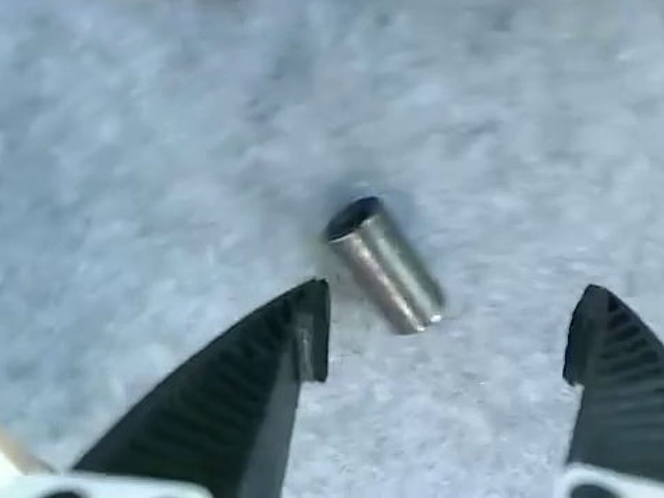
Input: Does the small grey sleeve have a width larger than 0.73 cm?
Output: yes
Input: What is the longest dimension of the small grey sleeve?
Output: Somewhere around 4.0 cm.
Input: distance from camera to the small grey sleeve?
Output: Maybe 16.2 cm.
